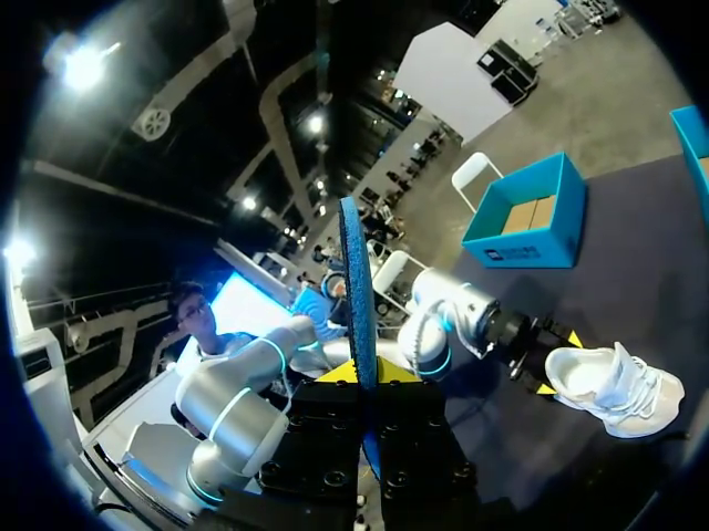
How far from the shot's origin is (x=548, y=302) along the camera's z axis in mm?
436

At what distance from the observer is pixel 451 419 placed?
482 millimetres

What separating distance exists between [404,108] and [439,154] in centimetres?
177.1

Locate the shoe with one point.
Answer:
(615, 387)

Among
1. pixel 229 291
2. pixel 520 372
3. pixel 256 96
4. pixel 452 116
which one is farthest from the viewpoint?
pixel 452 116

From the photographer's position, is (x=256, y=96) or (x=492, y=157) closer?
(x=492, y=157)

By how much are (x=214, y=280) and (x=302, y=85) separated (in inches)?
223.75

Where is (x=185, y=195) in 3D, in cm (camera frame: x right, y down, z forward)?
(-412.8, -172.2, 380.5)

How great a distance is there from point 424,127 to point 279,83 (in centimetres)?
436.2

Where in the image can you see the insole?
(355, 288)

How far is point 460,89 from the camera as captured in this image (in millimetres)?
3974

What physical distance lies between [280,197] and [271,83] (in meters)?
3.54

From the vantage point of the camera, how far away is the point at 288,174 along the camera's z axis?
6243 mm

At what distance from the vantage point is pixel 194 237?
4.58 meters

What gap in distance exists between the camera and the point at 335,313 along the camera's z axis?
2.77 metres

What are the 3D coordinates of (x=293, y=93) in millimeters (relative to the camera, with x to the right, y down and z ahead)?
(-1990, -4624, 4484)

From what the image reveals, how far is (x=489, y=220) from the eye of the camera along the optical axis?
0.77 metres

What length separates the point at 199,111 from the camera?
2.93 metres

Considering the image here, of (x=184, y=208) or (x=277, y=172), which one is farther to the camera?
(x=277, y=172)
